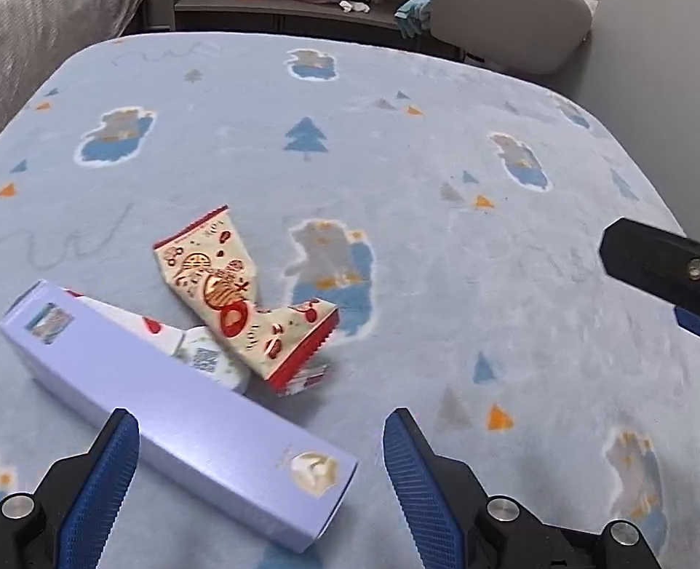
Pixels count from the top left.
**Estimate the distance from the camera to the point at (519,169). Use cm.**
That's 38.0 cm.

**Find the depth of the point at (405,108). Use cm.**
About 40.6 cm.

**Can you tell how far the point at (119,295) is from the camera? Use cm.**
The depth is 21.2 cm.

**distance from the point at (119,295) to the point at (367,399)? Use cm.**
Around 13.7 cm, point to point.

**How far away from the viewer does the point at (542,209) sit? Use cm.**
34.5 cm.

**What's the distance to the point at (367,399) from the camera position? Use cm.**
Somewhere near 20.5 cm.

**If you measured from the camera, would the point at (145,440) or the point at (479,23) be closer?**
Should be the point at (145,440).

